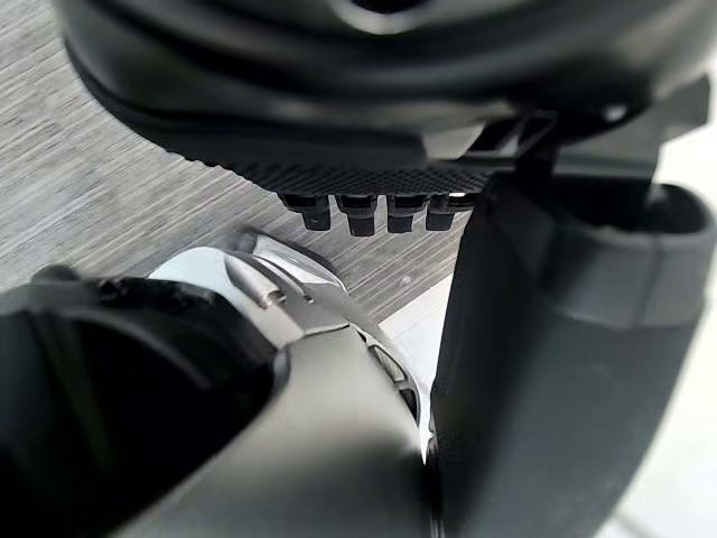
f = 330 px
<question>Farther one, the surface at [163, 334] or the floor located at [89, 167]?
(a) the floor located at [89, 167]
(b) the surface at [163, 334]</question>
<answer>(a)</answer>
<question>Quick one: depth of the surface at [169, 224]?
(a) 0.553 metres
(b) 0.289 metres</question>
<answer>(a)</answer>
<question>For this image, is the surface at [208, 35] less than 0.077 metres away from the camera?
(a) No
(b) Yes</question>
<answer>(b)</answer>
<question>How far away does the surface at [429, 265] sit from the point where this was shot?
(a) 1.006 metres
(b) 0.480 metres
(c) 0.695 metres</question>
<answer>(c)</answer>
<question>Guess how far the surface at [66, 102] is from the lens.
(a) 0.266 metres
(b) 0.484 metres</question>
<answer>(b)</answer>
<question>Say which is nearer to the lens: the surface at [235, 472] or the surface at [160, 281].
(a) the surface at [235, 472]
(b) the surface at [160, 281]</question>
<answer>(a)</answer>
